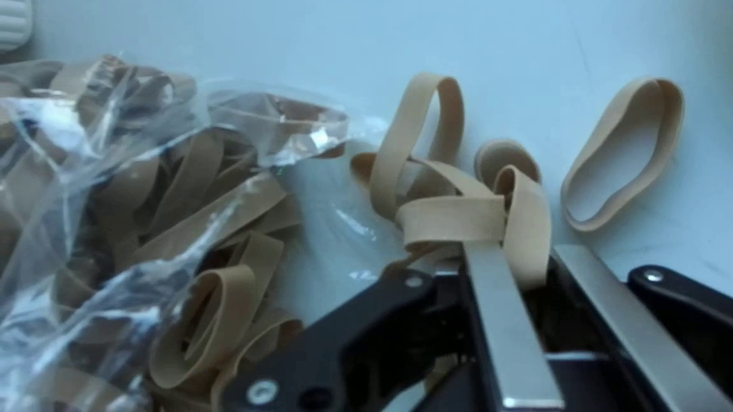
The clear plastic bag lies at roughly 15 cm from the camera.
